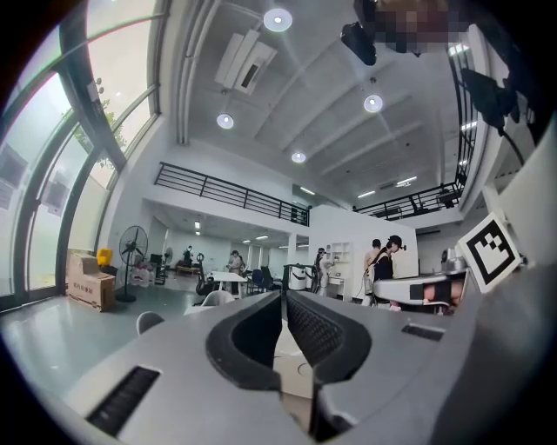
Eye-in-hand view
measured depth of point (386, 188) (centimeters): 619
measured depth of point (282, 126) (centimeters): 420
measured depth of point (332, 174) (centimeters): 622
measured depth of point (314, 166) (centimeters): 601
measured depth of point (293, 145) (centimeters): 503
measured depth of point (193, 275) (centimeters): 561
